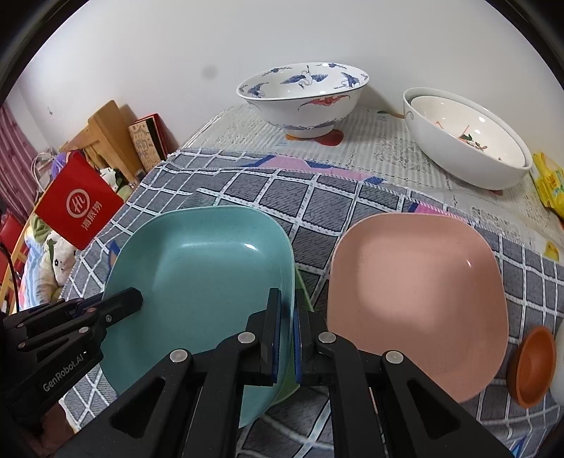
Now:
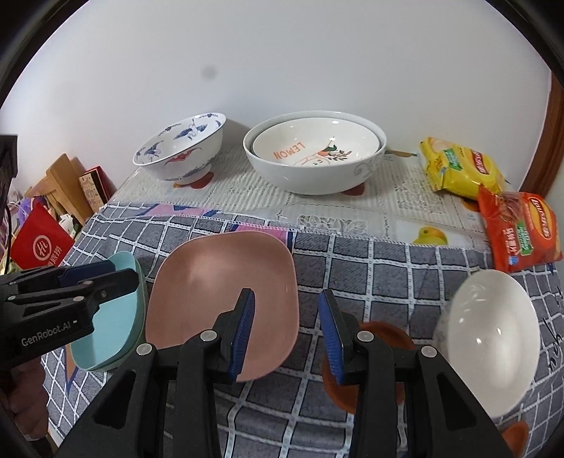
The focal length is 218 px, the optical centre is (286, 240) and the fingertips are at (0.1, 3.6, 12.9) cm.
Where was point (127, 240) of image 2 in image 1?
[236, 199]
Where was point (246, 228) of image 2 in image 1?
[427, 210]
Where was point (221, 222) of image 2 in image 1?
[396, 195]
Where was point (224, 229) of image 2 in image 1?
[401, 207]
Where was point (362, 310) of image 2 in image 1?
[520, 314]
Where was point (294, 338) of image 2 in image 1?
[504, 349]
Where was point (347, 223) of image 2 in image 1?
[506, 225]
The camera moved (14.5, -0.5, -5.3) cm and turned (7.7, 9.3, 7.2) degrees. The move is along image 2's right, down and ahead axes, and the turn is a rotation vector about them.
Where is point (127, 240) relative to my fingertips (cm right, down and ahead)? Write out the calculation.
In image 1: (236, 199)
Lens distortion: too large to triangulate
Depth by eye ~ 25.4 cm
Right of the camera ~ -23.1 cm
Down from the camera ~ 0.0 cm
Offset = (right, down, depth) - fingertips = (-23.1, 0.0, 25.4) - (0.1, 3.6, 12.9) = (-23.2, -3.6, 12.5) cm
Is that point where the fingertips would close? no
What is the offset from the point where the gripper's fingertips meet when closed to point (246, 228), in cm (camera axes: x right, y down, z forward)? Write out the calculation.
In image 1: (427, 210)
Lens distortion: too large to triangulate
Depth by eye ~ 24.6 cm
Right of the camera = (x - centre x) * depth / focal length = (246 - 286) * 24.6 / 218 = -4.5 cm
Down from the camera = (y - centre y) * depth / focal length = (228 - 240) * 24.6 / 218 = -1.4 cm
Offset = (right, down, depth) - fingertips = (-4.5, -1.4, 24.6) - (0.1, 3.6, 12.9) = (-4.6, -5.0, 11.7) cm
Is that point where the fingertips would close? no
